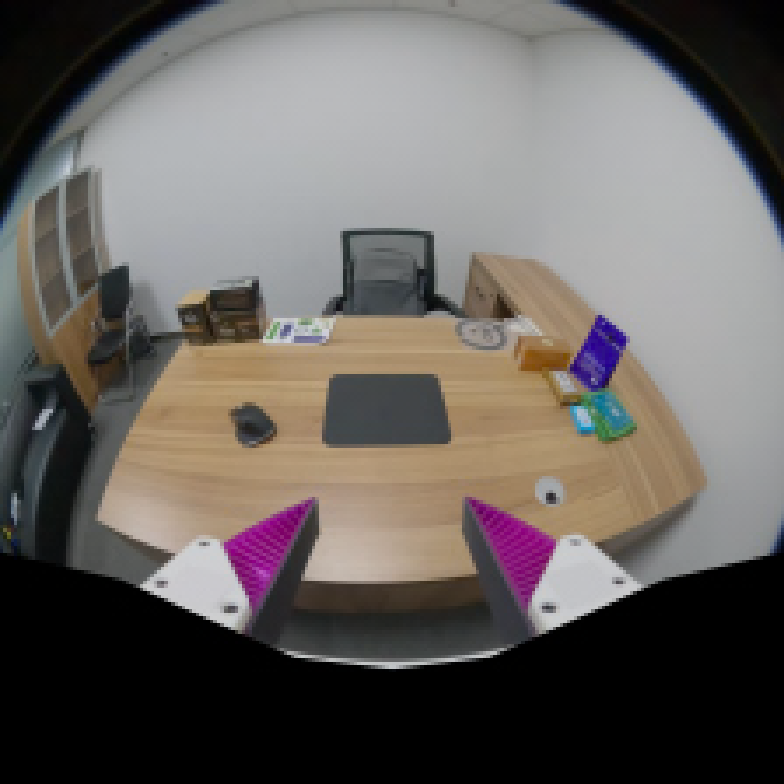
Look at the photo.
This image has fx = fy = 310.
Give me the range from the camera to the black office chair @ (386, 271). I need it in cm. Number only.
122.3
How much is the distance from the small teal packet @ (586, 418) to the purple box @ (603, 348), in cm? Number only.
21.7
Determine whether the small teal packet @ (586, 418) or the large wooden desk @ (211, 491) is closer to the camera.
large wooden desk
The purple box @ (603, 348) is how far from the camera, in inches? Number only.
26.9
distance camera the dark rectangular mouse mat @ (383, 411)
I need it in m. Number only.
0.645
